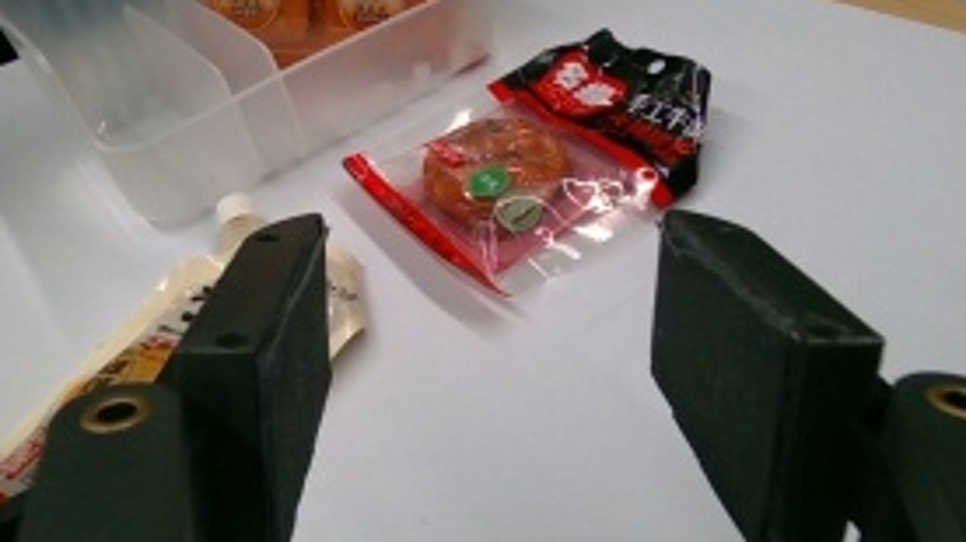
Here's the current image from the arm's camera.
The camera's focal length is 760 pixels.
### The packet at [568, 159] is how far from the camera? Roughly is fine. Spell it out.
three hundred twelve millimetres

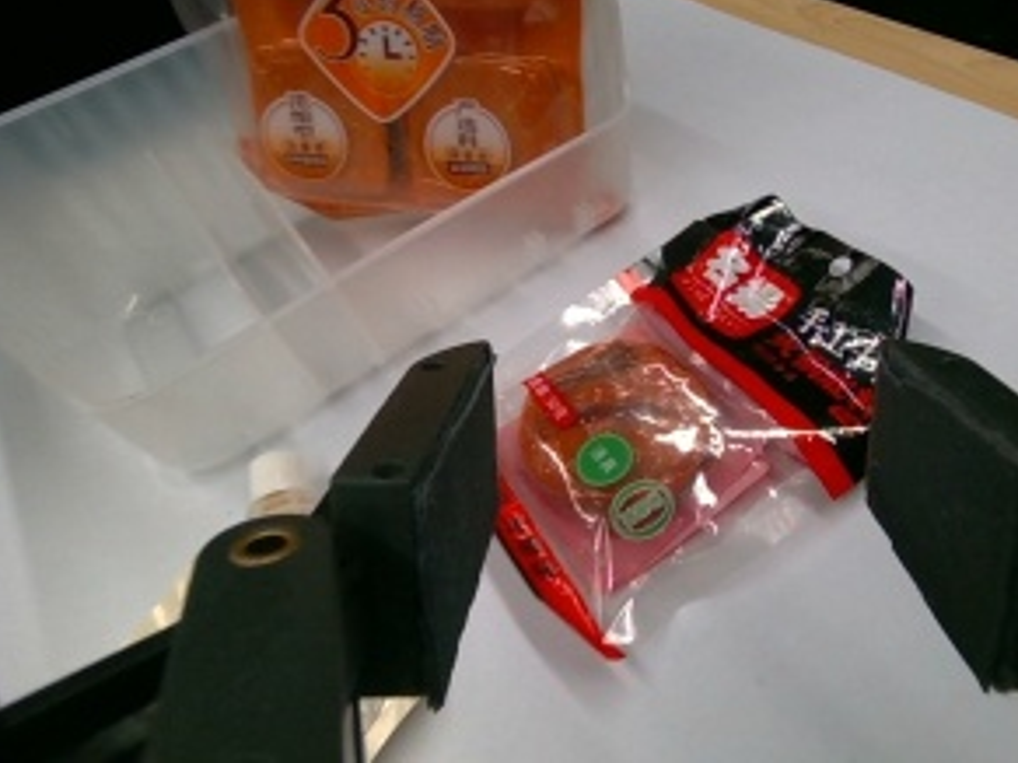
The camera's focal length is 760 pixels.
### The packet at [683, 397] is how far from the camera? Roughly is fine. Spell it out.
two hundred thirty-four millimetres

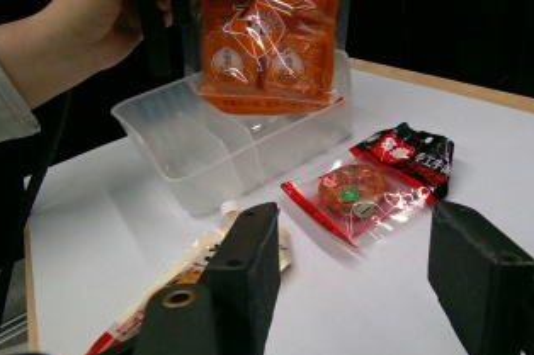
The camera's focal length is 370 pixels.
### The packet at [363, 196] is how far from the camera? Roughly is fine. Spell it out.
three hundred twelve millimetres

